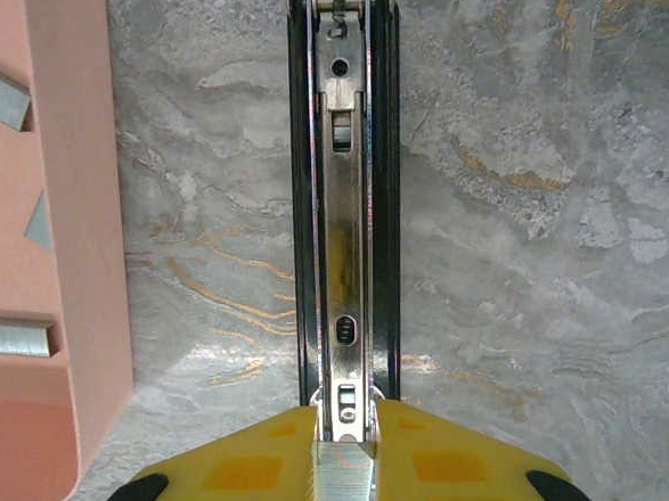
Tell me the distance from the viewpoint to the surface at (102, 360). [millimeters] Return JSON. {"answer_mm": 142}
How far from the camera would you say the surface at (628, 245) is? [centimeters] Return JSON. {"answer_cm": 14.2}
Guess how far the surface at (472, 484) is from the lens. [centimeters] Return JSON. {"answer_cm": 6.0}
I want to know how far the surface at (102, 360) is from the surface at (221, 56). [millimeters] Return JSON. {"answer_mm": 103}
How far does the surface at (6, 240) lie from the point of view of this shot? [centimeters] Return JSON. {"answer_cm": 15.9}
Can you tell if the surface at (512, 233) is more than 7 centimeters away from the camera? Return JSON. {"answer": true}
